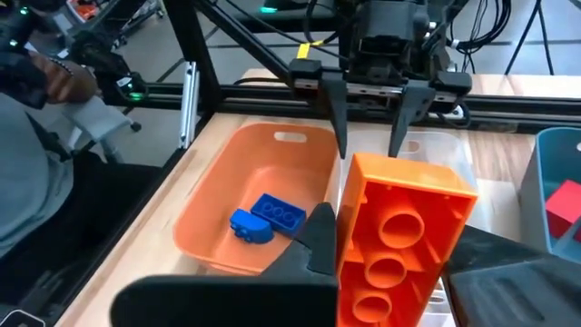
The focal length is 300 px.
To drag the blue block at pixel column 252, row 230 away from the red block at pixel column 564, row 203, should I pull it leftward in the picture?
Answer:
yes
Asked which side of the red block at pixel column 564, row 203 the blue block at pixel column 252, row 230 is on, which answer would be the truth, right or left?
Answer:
left
